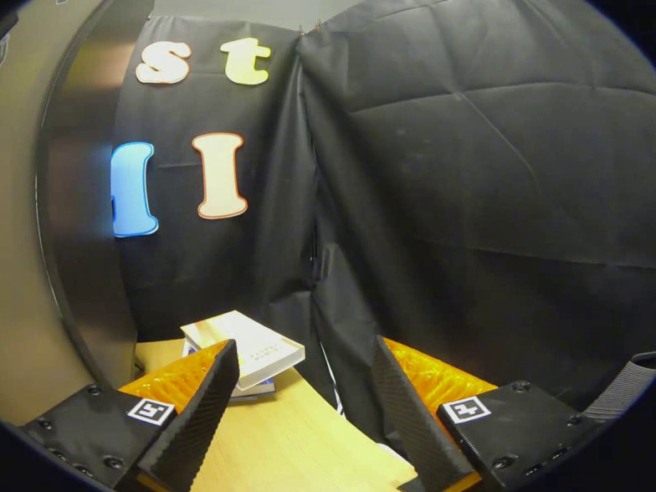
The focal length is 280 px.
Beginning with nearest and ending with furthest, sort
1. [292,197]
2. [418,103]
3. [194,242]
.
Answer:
[418,103]
[194,242]
[292,197]

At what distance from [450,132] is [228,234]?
693 mm

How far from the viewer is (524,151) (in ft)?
1.21

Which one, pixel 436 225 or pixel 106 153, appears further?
pixel 436 225

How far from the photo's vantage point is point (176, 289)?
68.4 cm

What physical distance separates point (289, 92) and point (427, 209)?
2.293 feet

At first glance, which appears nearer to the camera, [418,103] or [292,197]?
[418,103]

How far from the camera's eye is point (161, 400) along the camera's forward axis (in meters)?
0.07

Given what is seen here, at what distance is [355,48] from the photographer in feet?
1.90

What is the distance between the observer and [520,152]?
14.78 inches

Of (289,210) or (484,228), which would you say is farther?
(289,210)

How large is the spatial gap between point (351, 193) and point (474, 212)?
0.36m

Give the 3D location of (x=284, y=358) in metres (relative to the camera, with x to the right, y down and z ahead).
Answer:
(-0.082, 0.259, 0.482)

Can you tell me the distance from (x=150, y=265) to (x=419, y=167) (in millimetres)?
771

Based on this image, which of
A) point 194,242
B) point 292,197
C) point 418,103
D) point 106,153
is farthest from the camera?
point 292,197

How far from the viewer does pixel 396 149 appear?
22.92 inches

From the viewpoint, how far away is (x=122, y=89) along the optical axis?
1.524 ft

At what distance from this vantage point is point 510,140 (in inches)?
15.07

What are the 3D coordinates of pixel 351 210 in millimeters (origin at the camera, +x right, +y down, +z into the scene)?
(70, -116, 750)

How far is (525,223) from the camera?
40.5 cm

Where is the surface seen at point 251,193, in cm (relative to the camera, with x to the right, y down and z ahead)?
(-24.6, -19.1, 80.5)

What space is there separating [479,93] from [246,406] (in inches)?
34.89

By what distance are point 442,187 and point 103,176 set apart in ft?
2.31
